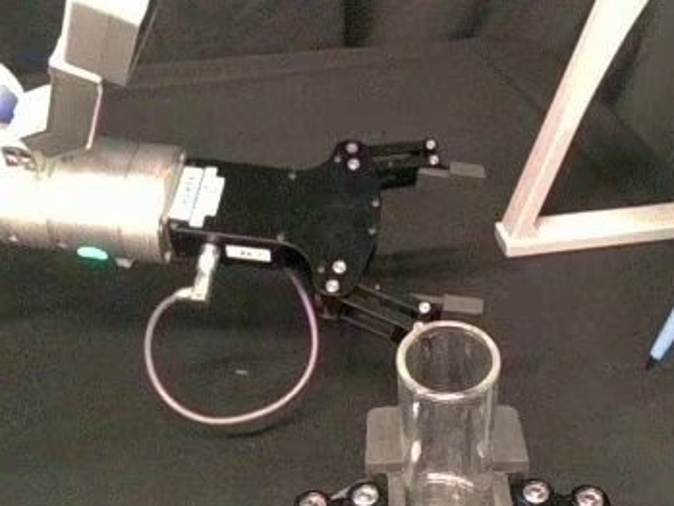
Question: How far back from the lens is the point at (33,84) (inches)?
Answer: approximately 29.2 inches

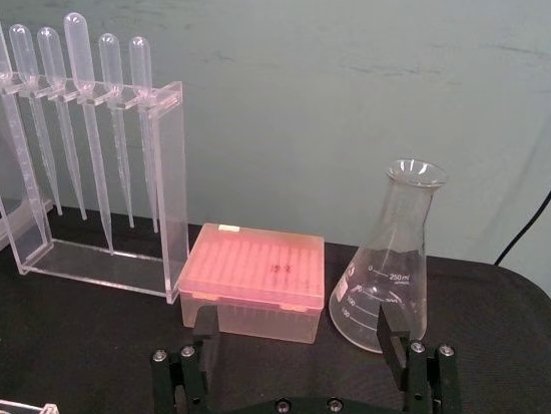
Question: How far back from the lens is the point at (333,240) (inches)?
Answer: approximately 32.0 inches

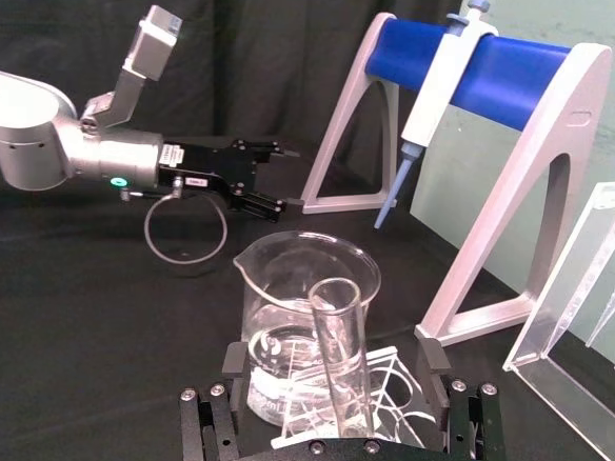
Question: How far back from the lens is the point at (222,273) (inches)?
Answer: approximately 17.9 inches

